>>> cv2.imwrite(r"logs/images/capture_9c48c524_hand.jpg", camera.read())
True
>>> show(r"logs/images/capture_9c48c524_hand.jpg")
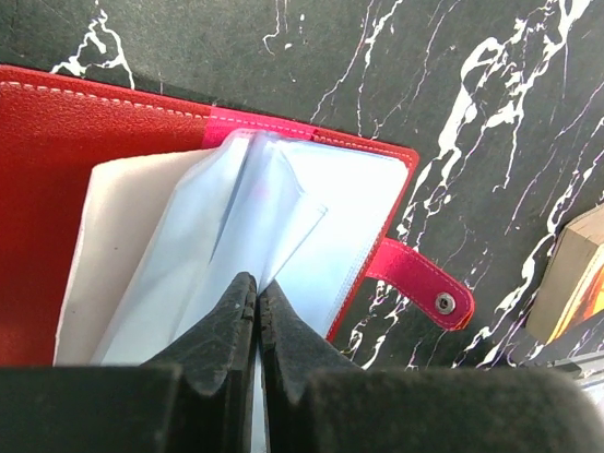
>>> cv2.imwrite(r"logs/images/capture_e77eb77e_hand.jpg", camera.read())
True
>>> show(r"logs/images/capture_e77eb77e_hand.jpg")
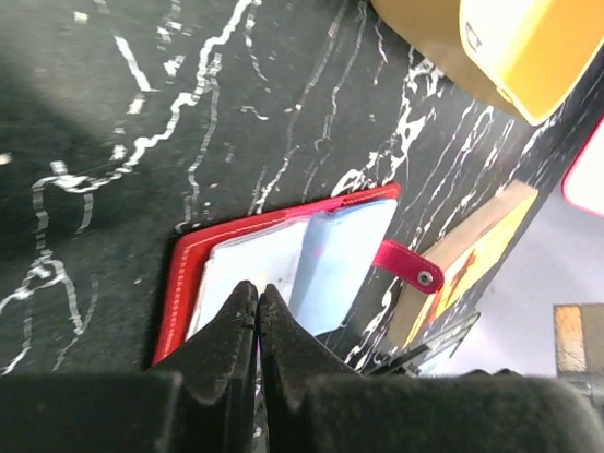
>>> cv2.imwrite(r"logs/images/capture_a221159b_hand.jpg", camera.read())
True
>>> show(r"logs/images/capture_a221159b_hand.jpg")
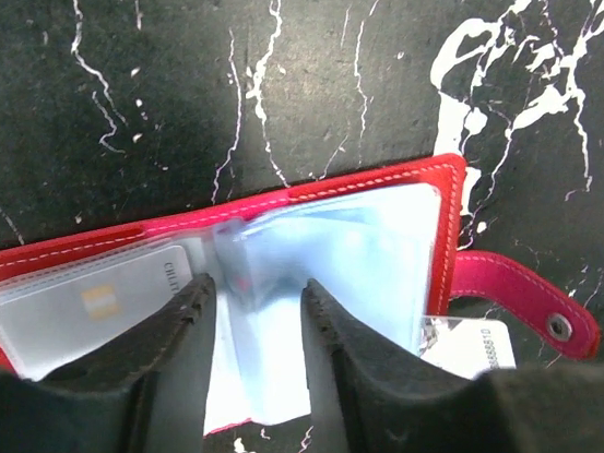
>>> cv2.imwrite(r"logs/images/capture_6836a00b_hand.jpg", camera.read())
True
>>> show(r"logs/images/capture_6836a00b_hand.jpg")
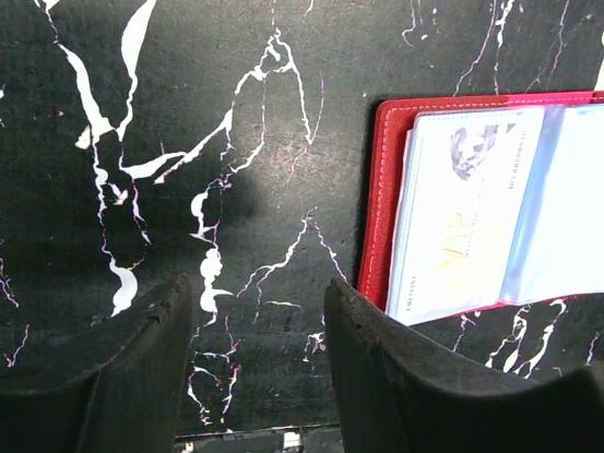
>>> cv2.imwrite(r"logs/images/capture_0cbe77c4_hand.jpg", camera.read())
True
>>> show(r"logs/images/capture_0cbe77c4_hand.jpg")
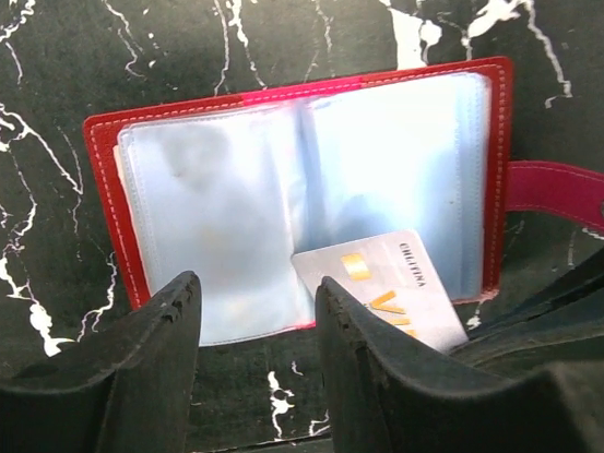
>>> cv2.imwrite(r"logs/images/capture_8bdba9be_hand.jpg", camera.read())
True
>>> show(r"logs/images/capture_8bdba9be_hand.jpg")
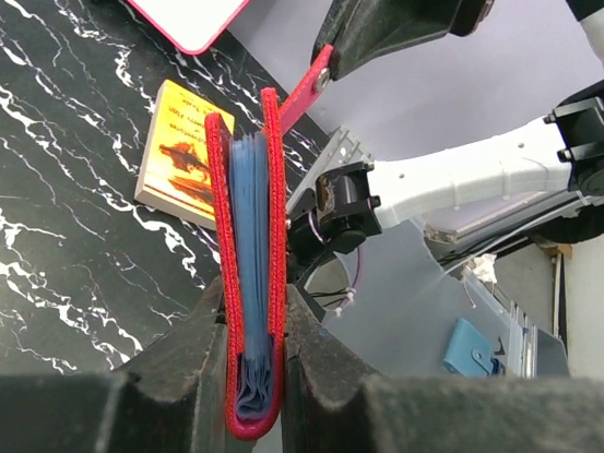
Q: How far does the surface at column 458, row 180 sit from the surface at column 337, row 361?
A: Measured point to point, the surface at column 337, row 361 and the surface at column 458, row 180 are 46.2cm apart.
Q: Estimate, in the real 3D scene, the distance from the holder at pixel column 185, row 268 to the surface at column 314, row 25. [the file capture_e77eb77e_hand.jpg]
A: The straight-line distance between the holder at pixel column 185, row 268 and the surface at column 314, row 25 is 9.8cm.
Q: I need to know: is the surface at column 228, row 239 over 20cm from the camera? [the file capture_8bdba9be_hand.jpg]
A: nope
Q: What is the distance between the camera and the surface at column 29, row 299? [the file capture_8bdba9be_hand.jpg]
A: The surface at column 29, row 299 has a depth from the camera of 39.5cm.
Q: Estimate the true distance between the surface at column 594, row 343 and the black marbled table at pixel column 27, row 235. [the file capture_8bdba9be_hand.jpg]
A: The Euclidean distance from the surface at column 594, row 343 to the black marbled table at pixel column 27, row 235 measures 313.5cm.
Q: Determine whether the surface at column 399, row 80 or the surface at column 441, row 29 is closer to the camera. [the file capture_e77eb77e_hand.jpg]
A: Between the surface at column 441, row 29 and the surface at column 399, row 80, the nearer to the camera turns out to be the surface at column 441, row 29.
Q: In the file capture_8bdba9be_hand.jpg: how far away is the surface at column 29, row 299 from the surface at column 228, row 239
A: Straight-line distance, the surface at column 228, row 239 to the surface at column 29, row 299: 37.0cm.
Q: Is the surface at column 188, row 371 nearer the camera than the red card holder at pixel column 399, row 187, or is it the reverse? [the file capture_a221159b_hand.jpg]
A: Of the two, the surface at column 188, row 371 and the red card holder at pixel column 399, row 187, the one nearest the camera is the surface at column 188, row 371.
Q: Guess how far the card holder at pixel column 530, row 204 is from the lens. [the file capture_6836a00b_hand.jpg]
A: The card holder at pixel column 530, row 204 has a depth from the camera of 21.4cm.
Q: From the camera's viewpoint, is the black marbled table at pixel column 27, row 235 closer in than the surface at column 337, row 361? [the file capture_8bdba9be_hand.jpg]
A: nope
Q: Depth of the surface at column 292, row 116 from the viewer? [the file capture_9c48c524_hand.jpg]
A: In camera coordinates, the surface at column 292, row 116 has a depth of 16.1cm.
